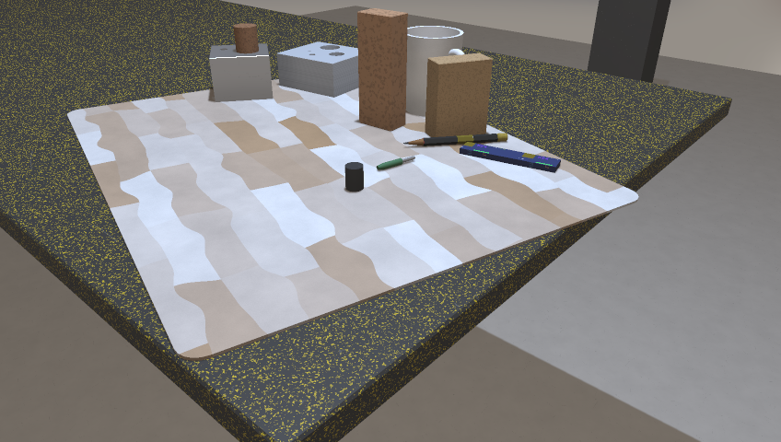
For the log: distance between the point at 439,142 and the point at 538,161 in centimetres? 11 cm
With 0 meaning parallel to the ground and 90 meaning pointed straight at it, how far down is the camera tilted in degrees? 29 deg
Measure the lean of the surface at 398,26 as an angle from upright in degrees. 0 deg
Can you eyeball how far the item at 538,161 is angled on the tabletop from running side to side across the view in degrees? 28 deg
